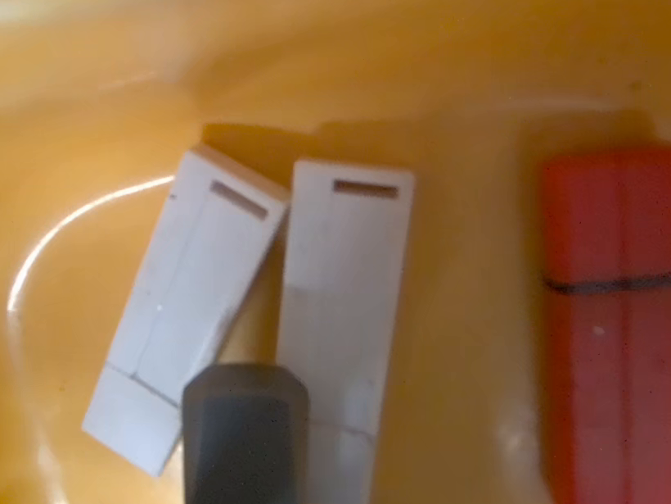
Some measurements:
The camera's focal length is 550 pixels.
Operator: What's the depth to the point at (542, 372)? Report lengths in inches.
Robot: Close to 3.8 inches.
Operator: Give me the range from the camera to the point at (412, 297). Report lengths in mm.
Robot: The depth is 95 millimetres.
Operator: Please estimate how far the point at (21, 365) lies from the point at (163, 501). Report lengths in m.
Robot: Around 0.040 metres.
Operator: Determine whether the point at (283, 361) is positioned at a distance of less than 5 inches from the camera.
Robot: Yes
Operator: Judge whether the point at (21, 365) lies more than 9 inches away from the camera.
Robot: No
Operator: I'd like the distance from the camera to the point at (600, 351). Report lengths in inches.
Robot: Its depth is about 3.5 inches.
